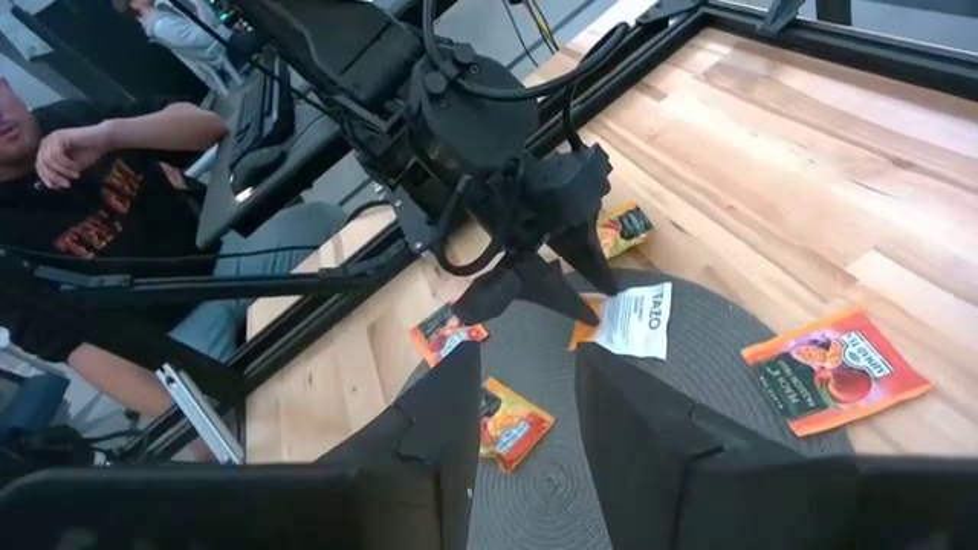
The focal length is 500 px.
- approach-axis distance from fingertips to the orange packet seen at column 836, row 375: 16 cm
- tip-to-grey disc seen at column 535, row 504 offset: 3 cm to the right, 22 cm down, 18 cm forward
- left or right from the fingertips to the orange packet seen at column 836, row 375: Right
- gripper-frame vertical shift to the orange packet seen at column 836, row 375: 11 cm down
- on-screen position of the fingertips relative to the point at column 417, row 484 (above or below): Above
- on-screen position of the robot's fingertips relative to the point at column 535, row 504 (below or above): Above
